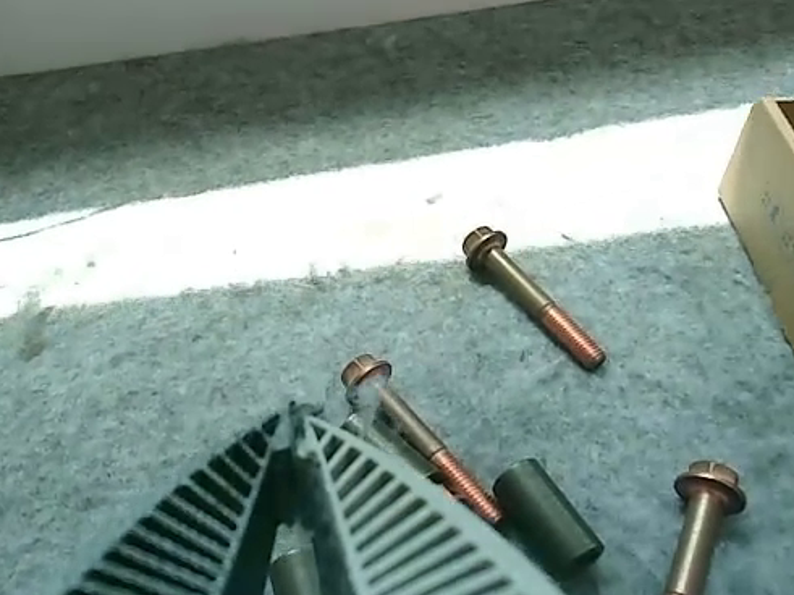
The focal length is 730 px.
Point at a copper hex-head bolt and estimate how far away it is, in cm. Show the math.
Position in the image: (485, 244)
Endpoints: (469, 233), (601, 365)
Apparent size = sqrt((601 - 469)**2 + (365 - 233)**2) = 187 px
Actual size ~ 7.5 cm
Distance from the camera = focal length * actual size / apparent size = 730 * 7.5 / 187 = 29.3 cm
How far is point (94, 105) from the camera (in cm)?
41.1
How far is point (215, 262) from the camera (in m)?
0.322
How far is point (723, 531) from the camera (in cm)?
23.0
